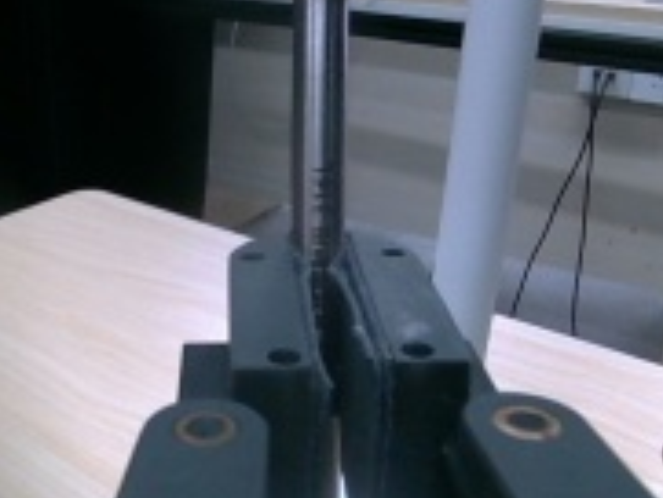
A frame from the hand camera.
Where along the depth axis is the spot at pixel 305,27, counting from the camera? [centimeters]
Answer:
approximately 10 cm
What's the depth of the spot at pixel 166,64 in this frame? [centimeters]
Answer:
approximately 142 cm
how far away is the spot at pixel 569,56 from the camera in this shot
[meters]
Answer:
approximately 1.08 m
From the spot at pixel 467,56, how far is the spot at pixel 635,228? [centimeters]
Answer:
approximately 135 cm
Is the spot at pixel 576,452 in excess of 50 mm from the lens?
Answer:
yep
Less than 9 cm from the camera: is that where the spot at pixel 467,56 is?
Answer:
nope
